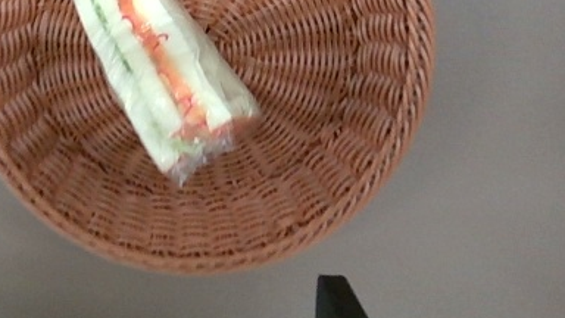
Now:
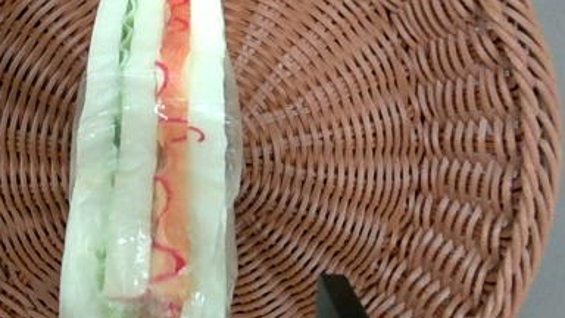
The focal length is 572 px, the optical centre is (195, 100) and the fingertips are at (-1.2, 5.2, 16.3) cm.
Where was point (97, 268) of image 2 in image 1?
[156, 131]
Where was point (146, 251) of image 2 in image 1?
[172, 106]
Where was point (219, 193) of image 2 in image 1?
[190, 55]
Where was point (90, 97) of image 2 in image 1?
[103, 59]
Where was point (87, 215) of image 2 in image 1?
[137, 112]
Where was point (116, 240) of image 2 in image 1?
[157, 112]
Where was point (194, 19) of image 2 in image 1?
out of view
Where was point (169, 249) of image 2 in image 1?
[182, 98]
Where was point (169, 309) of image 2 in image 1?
[200, 125]
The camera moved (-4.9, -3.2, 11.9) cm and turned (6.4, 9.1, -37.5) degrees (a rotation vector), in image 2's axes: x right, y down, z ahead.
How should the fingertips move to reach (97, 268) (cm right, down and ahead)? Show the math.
Same point in image 1: (156, 131)
Lens distortion: small
With the camera's turn undone = (156, 131) rotated by (-6.4, -9.1, 37.5) degrees = (37, 132)
Parallax in y = 132 - 268 = -136 px
Pixels from centre = 132 - 100 = 32 px
Depth = (focal length * move down - pixels from centre * move ahead) / parallax = (572 * (-3.2) - 32 * 11.9) / (-136) = (-1830.4 - 380.8) / (-136) = -2211.2 / (-136) = 16.3 cm
Right of the camera = (x - centre x) * depth / focal length = (97 - 195) * 16.3 / 572 = -2.8 cm
Down from the camera = (y - centre y) * depth / focal length = (268 - 100) * 16.3 / 572 = 4.8 cm
Offset = (right, down, depth) - fingertips = (-2.8, 4.8, 16.3) - (-1.2, 5.2, 16.3) = (-1.6, -0.4, 0.0) cm
Is that point where the fingertips would close? yes
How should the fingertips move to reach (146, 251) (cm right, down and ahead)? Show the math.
Same point in image 1: (172, 106)
Lens distortion: small
With the camera's turn undone = (172, 106) rotated by (-6.4, -9.1, 37.5) degrees = (66, 122)
Parallax in y = 122 - 251 = -129 px
Pixels from centre = 122 - 100 = 22 px
Depth = (focal length * move down - pixels from centre * move ahead) / parallax = (572 * (-3.2) - 22 * 11.9) / (-129) = (-1830.4 - 261.8) / (-129) = -2092.2 / (-129) = 16.2 cm
Right of the camera = (x - centre x) * depth / focal length = (146 - 195) * 16.2 / 572 = -1.4 cm
Down from the camera = (y - centre y) * depth / focal length = (251 - 100) * 16.2 / 572 = 4.3 cm
Offset = (right, down, depth) - fingertips = (-1.4, 4.3, 16.2) - (-1.2, 5.2, 16.3) = (-0.2, -0.9, -0.1) cm
Is that point where the fingertips would close? yes
